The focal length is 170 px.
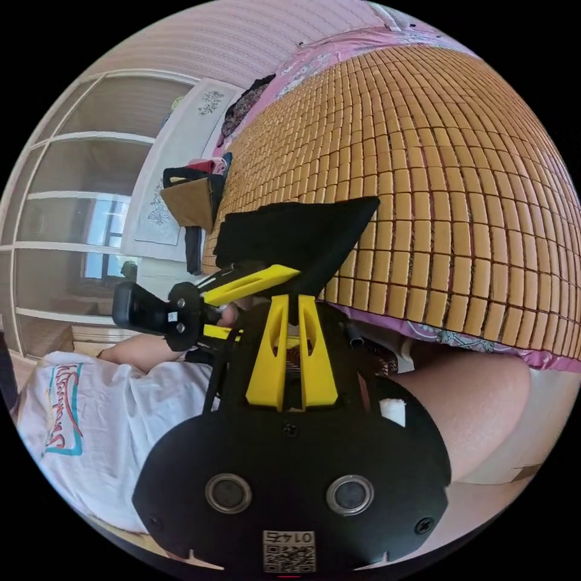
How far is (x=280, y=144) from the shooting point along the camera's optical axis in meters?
0.360

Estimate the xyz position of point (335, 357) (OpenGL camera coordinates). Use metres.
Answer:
(0.020, -0.027, -0.073)

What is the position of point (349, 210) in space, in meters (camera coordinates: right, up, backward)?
(0.077, 0.116, -0.204)

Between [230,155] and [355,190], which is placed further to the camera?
[230,155]

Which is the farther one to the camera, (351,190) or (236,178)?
(236,178)

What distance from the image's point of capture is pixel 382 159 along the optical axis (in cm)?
17.3

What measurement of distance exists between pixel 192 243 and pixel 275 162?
2.193 ft

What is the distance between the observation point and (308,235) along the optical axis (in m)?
0.258

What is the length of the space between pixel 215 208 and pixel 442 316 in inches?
32.10

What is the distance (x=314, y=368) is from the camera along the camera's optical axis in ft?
0.226

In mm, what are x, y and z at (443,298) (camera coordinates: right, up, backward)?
(158, -1, -135)

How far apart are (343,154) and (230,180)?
0.592 meters

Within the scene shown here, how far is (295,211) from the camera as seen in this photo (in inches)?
11.10

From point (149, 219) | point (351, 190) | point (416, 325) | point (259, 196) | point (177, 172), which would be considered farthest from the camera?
point (149, 219)

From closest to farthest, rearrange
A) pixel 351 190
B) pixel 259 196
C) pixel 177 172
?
pixel 351 190, pixel 259 196, pixel 177 172

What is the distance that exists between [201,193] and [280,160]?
0.412m

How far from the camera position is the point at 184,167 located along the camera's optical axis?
55.8 cm

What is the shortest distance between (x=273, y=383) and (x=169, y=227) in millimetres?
1352

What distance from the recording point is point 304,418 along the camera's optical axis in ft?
0.155

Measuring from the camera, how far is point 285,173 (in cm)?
33.0

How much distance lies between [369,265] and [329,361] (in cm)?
16.4

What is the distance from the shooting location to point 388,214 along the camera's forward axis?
17.6 cm

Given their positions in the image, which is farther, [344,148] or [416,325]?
[344,148]
